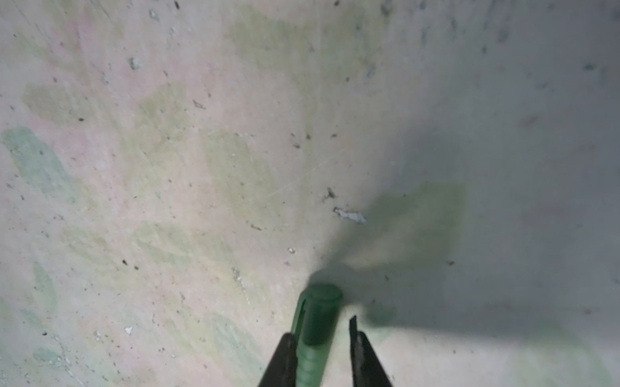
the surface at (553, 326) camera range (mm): 82
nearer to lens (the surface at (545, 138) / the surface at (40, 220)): surface at (545, 138)
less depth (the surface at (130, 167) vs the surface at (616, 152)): surface at (616, 152)
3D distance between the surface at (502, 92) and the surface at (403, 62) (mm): 27
